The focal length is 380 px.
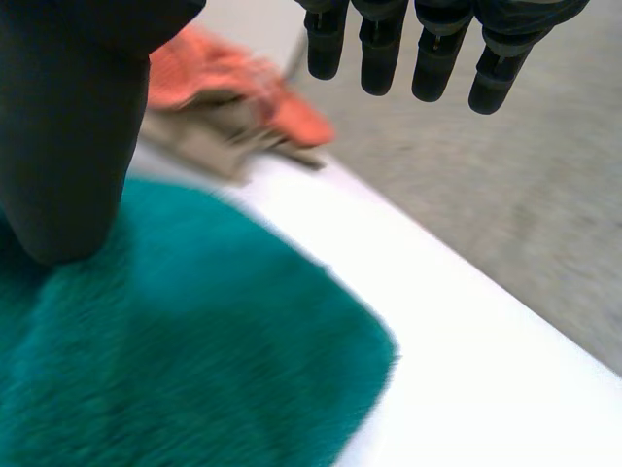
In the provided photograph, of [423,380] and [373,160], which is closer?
[423,380]

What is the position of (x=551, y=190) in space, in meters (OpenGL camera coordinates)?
(0.365, 0.060, -0.568)

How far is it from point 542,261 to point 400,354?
1.323 ft

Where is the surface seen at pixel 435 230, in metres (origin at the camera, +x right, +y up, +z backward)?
(0.228, 0.000, -0.680)

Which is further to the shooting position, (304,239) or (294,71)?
(294,71)

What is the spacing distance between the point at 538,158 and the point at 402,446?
523 millimetres

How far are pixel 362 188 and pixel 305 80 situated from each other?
316mm

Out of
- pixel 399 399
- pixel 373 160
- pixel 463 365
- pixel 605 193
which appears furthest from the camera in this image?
pixel 373 160

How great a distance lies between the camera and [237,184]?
42.2 centimetres

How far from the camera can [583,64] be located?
0.54m

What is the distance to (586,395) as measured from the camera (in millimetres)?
399

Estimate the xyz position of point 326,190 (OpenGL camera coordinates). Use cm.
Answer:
(2.8, 6.0, -57.6)

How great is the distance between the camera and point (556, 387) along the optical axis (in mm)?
378

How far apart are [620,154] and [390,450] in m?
0.54

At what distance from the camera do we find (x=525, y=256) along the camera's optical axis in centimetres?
59.1

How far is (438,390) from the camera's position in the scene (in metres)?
0.28

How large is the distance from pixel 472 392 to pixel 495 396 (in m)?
0.03

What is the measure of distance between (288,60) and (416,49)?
0.979ft

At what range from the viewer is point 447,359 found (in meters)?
0.32

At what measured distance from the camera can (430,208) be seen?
0.69m

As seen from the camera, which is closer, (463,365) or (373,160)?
(463,365)

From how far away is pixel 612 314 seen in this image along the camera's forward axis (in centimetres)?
52.3

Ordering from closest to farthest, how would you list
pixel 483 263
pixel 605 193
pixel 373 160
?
1. pixel 605 193
2. pixel 483 263
3. pixel 373 160
